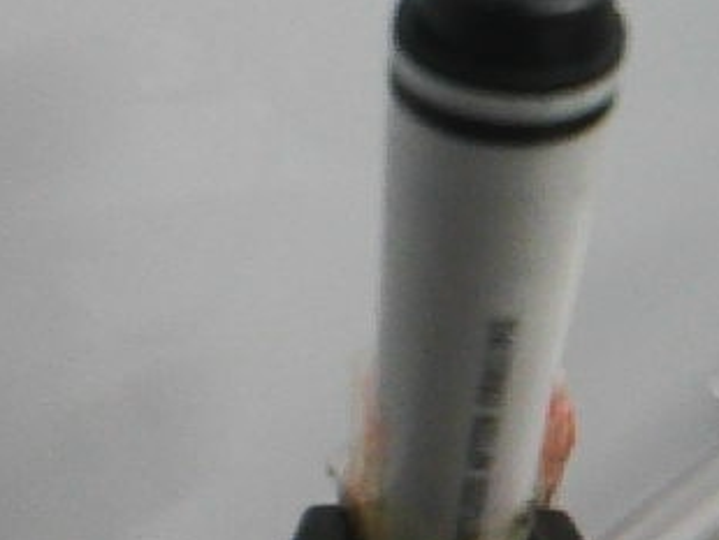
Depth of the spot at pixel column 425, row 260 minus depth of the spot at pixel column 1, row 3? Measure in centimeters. -3.4
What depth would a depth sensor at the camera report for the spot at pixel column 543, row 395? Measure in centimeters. 8.6
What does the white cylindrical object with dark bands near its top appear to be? It looks like a marker pen with printed text along its side.
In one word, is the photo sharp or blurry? Blurry
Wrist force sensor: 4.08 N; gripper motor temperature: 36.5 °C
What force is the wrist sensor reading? The wrist force sensor reads 4.08 N.
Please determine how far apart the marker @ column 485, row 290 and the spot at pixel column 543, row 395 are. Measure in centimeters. 1.4
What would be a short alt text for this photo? White cylinder with black bands, close up
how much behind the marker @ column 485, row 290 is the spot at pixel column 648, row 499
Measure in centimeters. 29.0
